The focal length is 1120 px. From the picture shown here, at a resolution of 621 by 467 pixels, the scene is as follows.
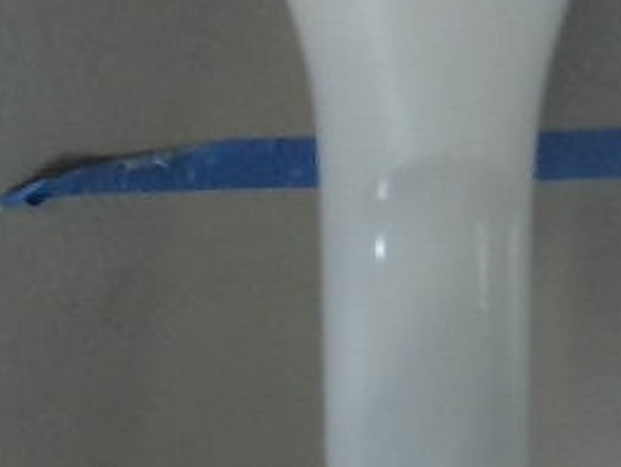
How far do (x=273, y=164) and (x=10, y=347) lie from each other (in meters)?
0.059

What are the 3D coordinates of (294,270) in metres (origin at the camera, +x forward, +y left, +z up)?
(0.197, 0.003, -0.006)

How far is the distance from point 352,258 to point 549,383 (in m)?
0.107

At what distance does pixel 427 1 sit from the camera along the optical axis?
11.0 cm

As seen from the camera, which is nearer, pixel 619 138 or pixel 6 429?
pixel 619 138

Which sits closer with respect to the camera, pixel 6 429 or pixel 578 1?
pixel 578 1

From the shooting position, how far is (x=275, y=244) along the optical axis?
19.4 cm

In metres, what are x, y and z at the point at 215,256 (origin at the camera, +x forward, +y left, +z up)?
(0.194, 0.016, -0.004)

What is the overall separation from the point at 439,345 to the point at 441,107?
0.085ft

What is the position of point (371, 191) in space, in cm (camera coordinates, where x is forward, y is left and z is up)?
(11.9, -0.7, 0.5)

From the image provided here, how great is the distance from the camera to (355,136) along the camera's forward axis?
0.118 m

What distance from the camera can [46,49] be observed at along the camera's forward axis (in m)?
0.169

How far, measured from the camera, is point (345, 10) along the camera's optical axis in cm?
11.2

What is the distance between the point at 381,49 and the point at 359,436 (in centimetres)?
4.4

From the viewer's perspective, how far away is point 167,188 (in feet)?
0.608

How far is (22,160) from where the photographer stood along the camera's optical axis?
180mm

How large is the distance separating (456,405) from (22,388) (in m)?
0.109

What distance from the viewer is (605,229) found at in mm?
197

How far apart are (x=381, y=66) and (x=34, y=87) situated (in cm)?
7.8

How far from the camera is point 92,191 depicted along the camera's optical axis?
18.4cm
